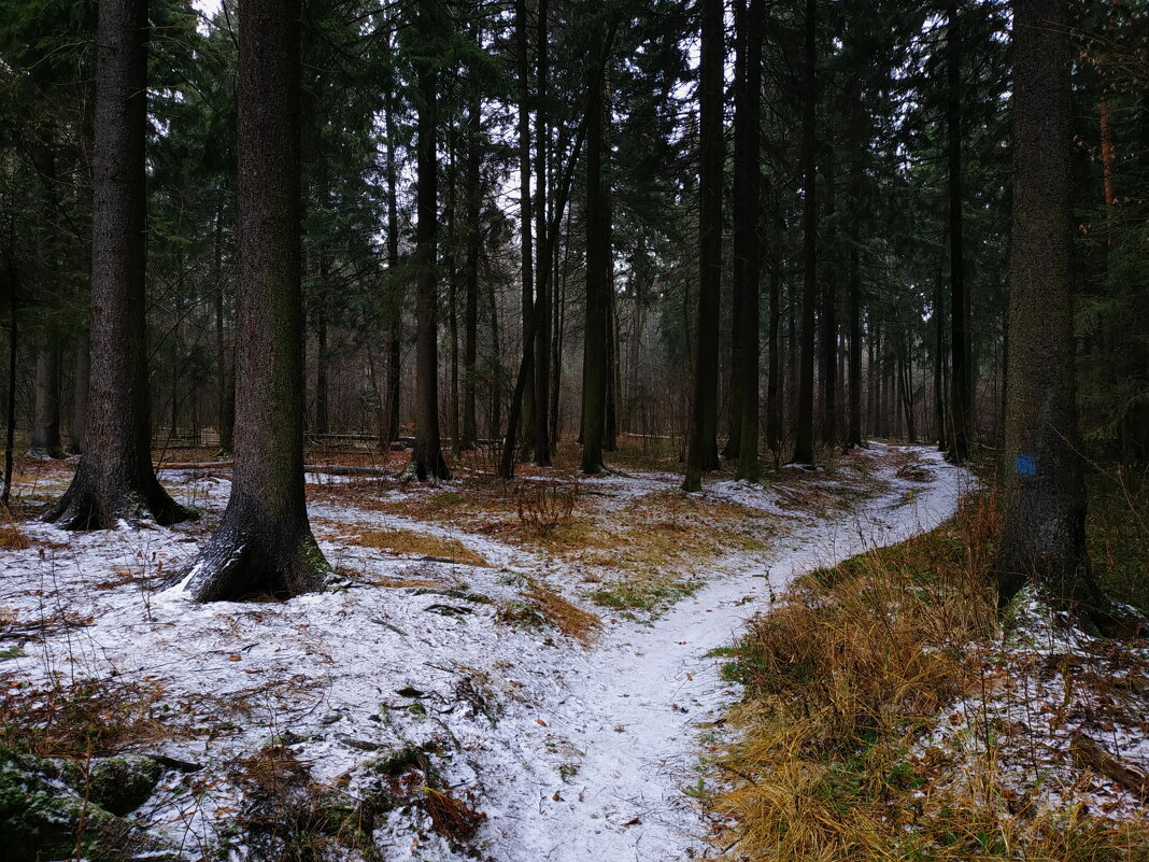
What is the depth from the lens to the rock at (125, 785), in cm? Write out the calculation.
Edge pixels: (89, 776), (160, 776)
Physical span parallel to the image plane ≈ 25.8 cm
Apparent span = 160 - 89 = 71 px
Focal length ≈ 560 px
Depth = focal length * physical span / apparent span = 560 * 25.8 / 71 = 203.5 cm
